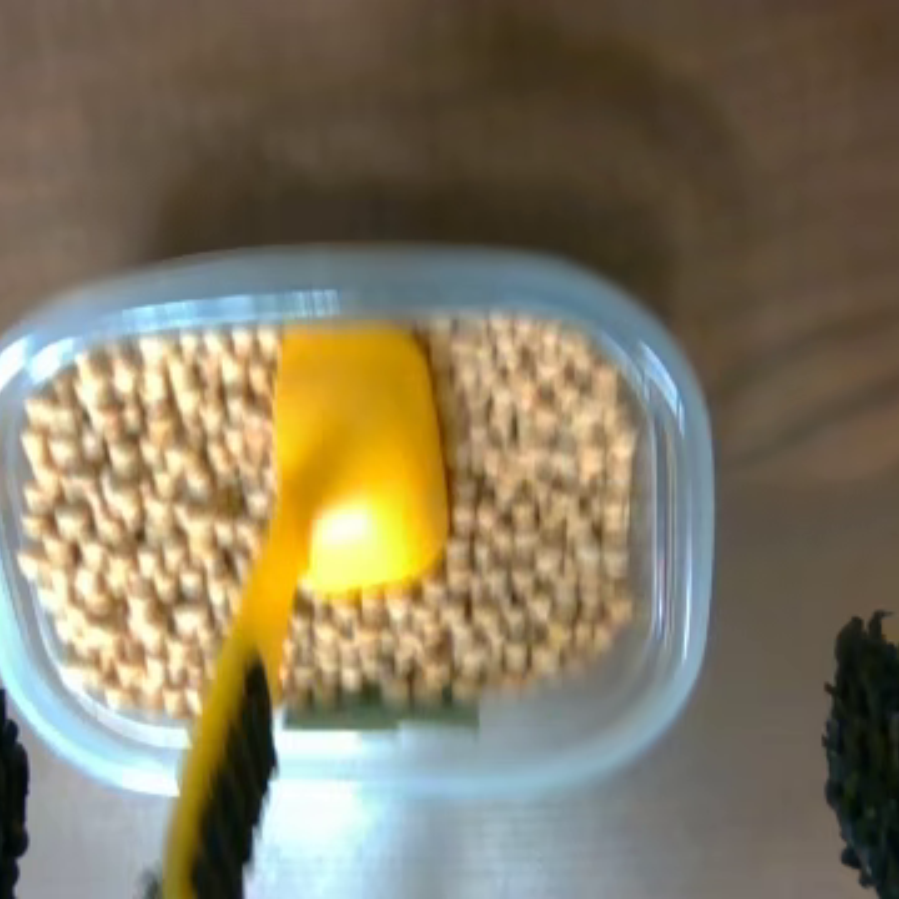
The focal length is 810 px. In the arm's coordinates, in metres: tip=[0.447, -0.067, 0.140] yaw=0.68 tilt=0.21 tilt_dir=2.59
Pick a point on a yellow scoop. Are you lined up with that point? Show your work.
Yellow scoop: at (355, 538)
Going straight down, the gripper lands at: (423, 523)
Error right in the image ≈ -0.013 m
Error up in the image ≈ -0.002 m
Image right, in the arm's axes = (cos(yaw), sin(yaw)) = (cos(0.68), sin(0.68)) = (0.778, 0.629)
Image up, in the arm's axes = (-sin(yaw), cos(yaw)) = (-0.629, 0.778)
Move = error right × image right + error up × image up = -0.013 × (0.778, 0.629) + (-0.002) × (-0.629, 0.778) = (-0.009, -0.010) m
Target = tip + move = (0.447, -0.067) + (-0.009, -0.010) = (0.438, -0.077) m
Length of the move = √((-0.009)² + (-0.010)²) = 0.013 m
Lined up (within 0.02 m)? 0.013 < 0.02, so yes
